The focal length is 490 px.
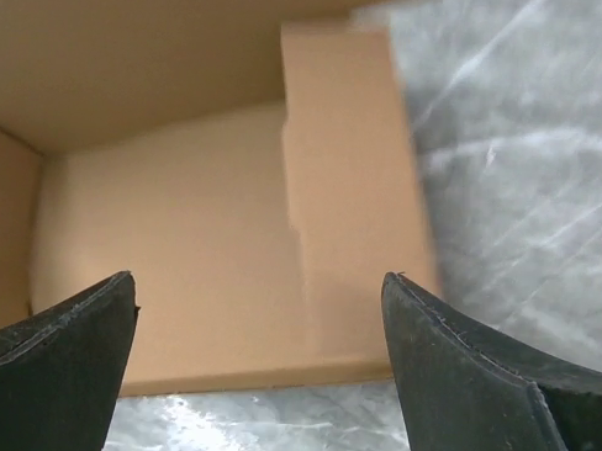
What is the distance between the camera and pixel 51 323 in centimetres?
9.7

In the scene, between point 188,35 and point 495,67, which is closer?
point 188,35

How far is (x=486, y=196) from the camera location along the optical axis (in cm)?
29.1

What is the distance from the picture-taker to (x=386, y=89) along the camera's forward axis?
0.25 m

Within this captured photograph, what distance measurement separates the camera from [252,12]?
25.7cm

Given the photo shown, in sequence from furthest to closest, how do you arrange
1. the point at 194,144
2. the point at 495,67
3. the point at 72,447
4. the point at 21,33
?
the point at 194,144 > the point at 495,67 > the point at 21,33 > the point at 72,447

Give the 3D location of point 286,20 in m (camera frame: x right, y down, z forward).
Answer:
(-0.008, -0.112, 0.263)

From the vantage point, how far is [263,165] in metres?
0.33

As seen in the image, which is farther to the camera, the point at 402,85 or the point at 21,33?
the point at 402,85

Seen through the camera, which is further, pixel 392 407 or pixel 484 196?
pixel 484 196

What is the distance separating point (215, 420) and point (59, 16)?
24.4 cm

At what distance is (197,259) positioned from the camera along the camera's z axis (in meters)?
0.32

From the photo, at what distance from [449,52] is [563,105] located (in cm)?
7.7

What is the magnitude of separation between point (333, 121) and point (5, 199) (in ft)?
0.80

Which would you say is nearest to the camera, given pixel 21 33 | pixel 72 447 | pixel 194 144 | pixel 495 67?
pixel 72 447

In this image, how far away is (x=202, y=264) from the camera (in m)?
0.32

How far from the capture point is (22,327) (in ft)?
0.31

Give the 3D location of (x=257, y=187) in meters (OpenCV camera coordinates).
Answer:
(-0.030, -0.025, 0.325)

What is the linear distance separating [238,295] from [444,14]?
234 millimetres

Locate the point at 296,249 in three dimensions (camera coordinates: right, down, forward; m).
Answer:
(-0.003, 0.015, 0.307)

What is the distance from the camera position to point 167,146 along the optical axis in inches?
13.80

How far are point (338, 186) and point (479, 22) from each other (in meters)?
0.18

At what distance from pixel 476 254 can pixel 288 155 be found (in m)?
0.12
